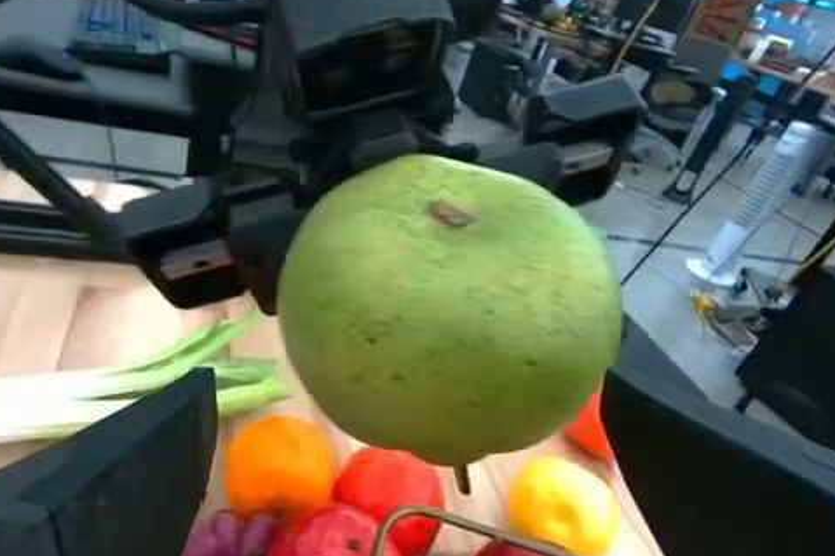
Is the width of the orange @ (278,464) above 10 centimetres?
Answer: No
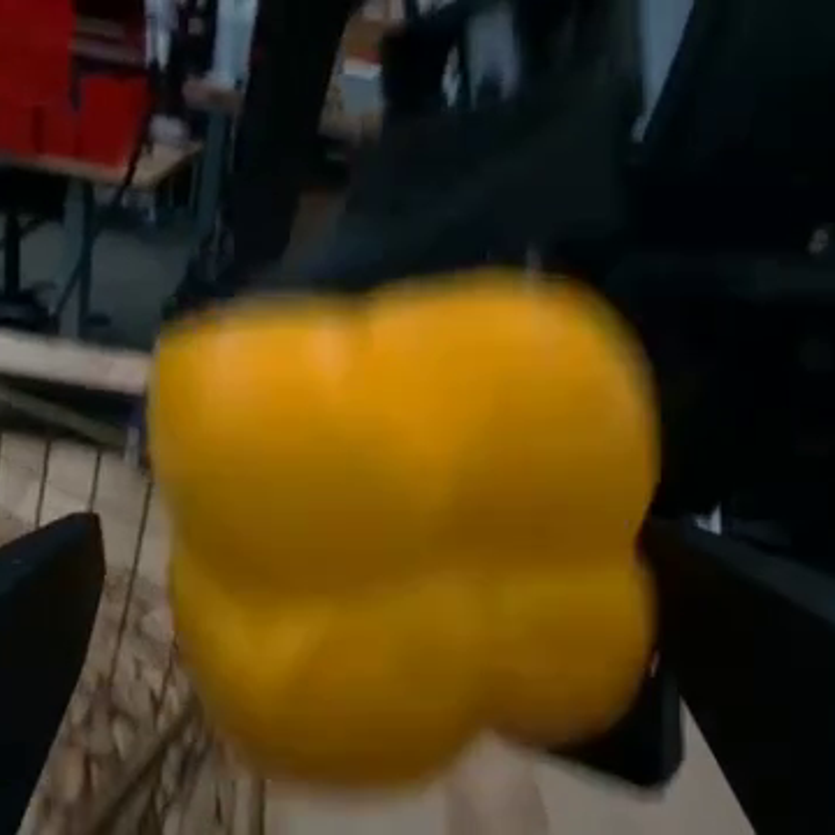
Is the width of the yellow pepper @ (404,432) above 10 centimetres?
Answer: No
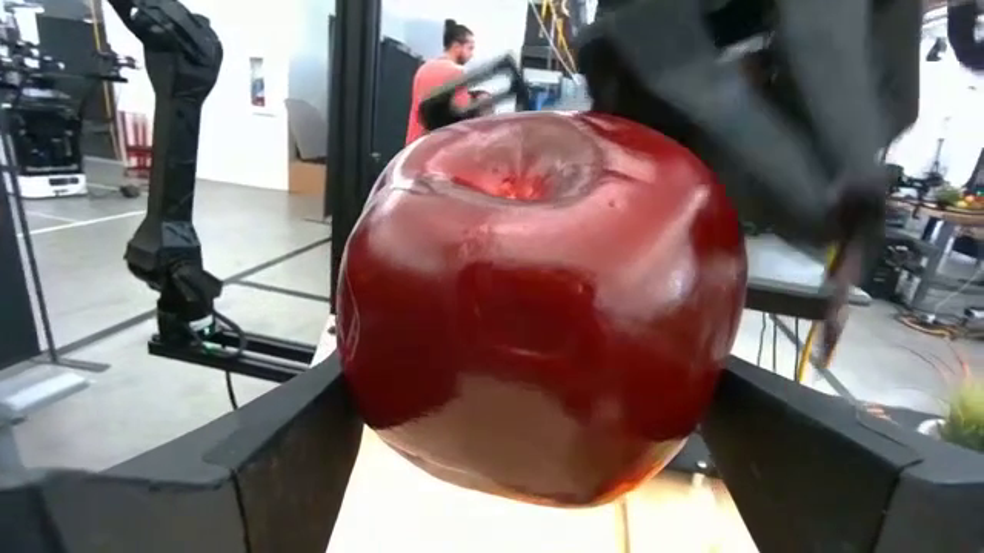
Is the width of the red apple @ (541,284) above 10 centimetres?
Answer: No
